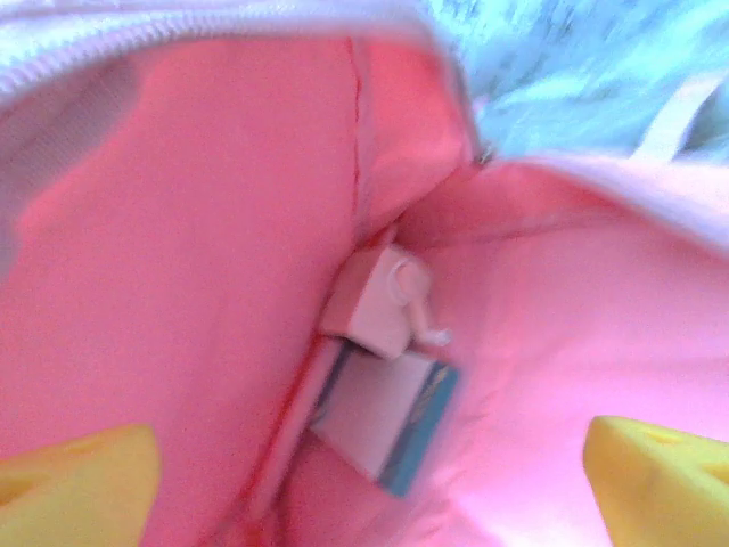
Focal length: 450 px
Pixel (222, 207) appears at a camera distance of 9 inches.
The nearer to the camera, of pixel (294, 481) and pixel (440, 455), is pixel (440, 455).
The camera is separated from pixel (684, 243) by 8 inches.
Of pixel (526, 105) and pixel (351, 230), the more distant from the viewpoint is pixel (526, 105).
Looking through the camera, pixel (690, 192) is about 8 inches away.
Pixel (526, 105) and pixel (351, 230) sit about 9 inches from each other.
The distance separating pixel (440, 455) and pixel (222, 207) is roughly 7 inches.
